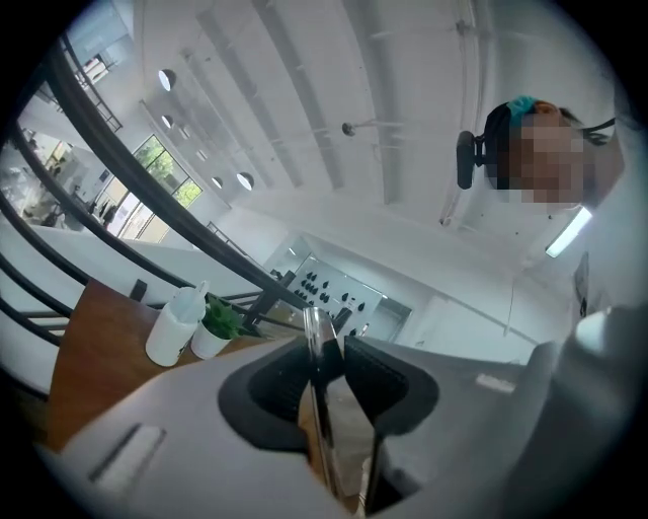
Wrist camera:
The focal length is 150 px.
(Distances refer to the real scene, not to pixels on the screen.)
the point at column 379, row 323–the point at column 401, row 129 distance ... 4.45 metres
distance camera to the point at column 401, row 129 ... 1.74 metres
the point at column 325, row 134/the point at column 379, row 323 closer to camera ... The point at column 325, row 134
